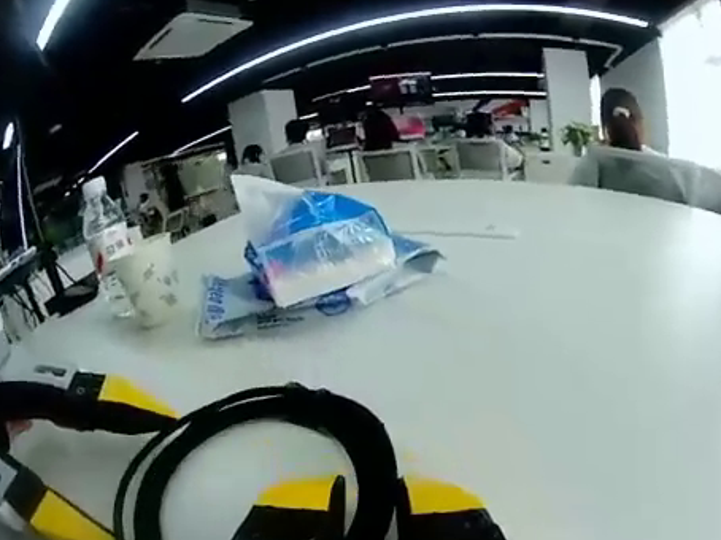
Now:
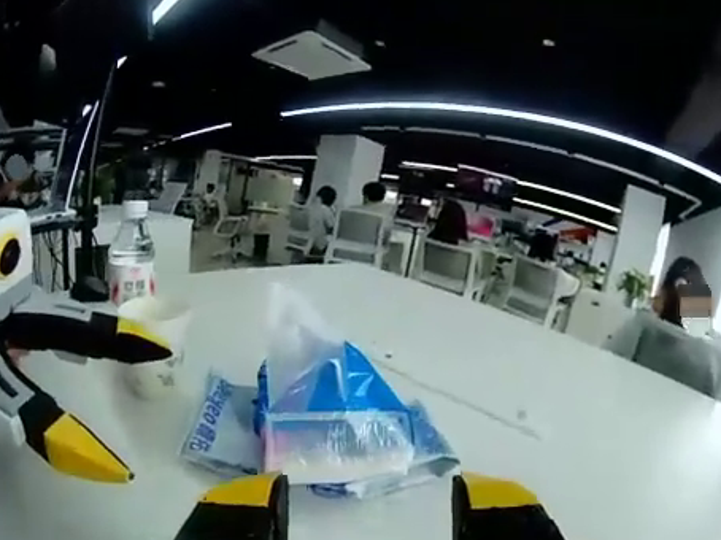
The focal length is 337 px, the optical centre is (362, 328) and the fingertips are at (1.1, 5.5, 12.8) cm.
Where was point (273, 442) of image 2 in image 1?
[271, 268]
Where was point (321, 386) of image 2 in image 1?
[296, 217]
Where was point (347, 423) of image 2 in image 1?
[326, 233]
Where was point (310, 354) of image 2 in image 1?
[277, 203]
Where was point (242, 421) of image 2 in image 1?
[244, 296]
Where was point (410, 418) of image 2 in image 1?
[379, 218]
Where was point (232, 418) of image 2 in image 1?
[234, 296]
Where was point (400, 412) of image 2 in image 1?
[369, 212]
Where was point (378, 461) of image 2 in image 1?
[365, 257]
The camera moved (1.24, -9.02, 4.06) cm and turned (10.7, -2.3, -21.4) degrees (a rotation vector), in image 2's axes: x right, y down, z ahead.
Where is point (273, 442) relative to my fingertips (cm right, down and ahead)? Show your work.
Same point in image 1: (271, 268)
Lens distortion: too large to triangulate
Estimated depth: about 19.7 cm
Right of the camera: about -5.5 cm
Down from the camera: about 7.1 cm
Offset = (right, down, depth) - fingertips = (-5.5, 7.1, 19.7) - (1.1, 5.5, 12.8) = (-6.6, 1.6, 6.9) cm
Between the fingers? no
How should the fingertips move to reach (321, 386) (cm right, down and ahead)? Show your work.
Same point in image 1: (296, 217)
Lens distortion: too large to triangulate
Estimated depth: about 21.8 cm
Right of the camera = (x - centre x) * depth / focal length = (321 - 362) * 21.8 / 337 = -2.7 cm
Down from the camera = (y - centre y) * depth / focal length = (386 - 328) * 21.8 / 337 = 3.8 cm
Offset = (right, down, depth) - fingertips = (-2.7, 3.8, 21.8) - (1.1, 5.5, 12.8) = (-3.8, -1.7, 9.0) cm
Between the fingers? no
